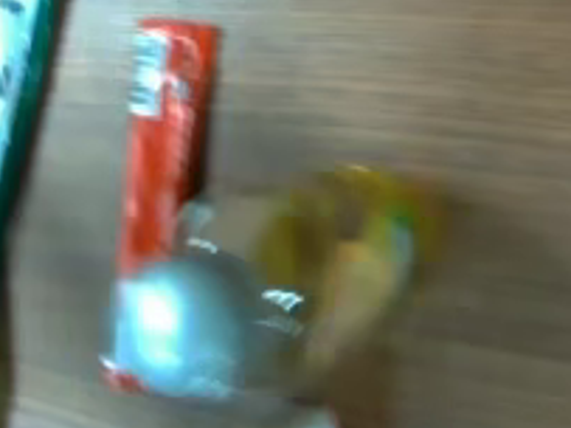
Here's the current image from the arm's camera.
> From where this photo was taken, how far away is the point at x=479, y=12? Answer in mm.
Around 330 mm.
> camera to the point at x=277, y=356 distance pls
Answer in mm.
Around 218 mm.
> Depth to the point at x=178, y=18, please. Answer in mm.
Around 371 mm.
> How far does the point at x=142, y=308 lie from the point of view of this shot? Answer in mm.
Around 202 mm.
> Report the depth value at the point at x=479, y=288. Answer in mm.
Around 339 mm.
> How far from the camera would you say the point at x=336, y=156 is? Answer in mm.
Around 354 mm.
